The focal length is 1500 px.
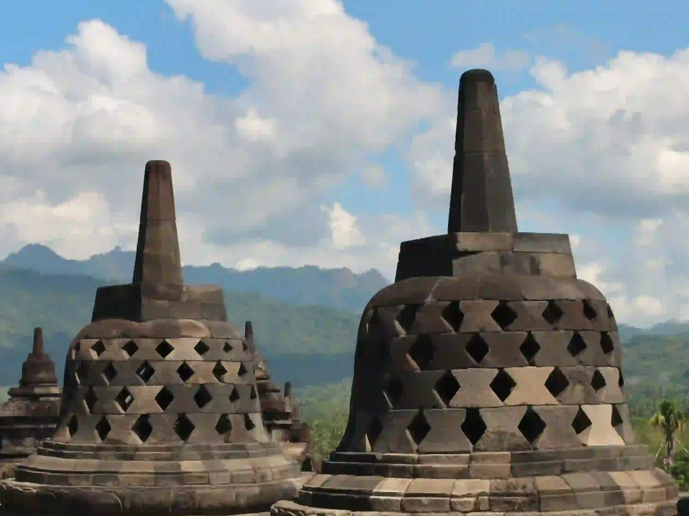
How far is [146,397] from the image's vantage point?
16.0m

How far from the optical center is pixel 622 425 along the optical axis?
12.7 metres

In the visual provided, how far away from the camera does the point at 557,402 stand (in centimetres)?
1207

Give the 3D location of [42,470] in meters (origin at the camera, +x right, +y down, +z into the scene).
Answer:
(-3.25, 2.29, 15.89)

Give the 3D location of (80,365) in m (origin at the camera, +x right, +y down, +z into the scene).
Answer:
(-2.89, 1.18, 16.27)

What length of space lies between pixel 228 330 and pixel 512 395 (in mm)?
5423

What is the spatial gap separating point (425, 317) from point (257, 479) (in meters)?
4.49

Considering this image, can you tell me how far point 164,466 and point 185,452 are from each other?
1.10ft

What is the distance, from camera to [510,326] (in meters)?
12.0

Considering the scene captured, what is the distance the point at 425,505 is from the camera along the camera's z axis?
1142 cm

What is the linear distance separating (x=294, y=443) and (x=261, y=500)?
11.4m

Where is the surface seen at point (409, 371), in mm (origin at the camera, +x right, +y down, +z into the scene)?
(522, 923, 12132)

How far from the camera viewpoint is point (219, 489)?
50.9 ft

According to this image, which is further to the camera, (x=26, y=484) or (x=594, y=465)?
(x=26, y=484)

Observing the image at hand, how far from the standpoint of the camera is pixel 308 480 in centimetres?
1253

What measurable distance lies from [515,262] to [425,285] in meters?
0.76

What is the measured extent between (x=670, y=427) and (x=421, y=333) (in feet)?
146

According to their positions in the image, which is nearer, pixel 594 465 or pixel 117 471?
pixel 594 465

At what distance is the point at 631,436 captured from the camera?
12.6 meters

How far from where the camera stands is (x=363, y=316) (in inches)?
521
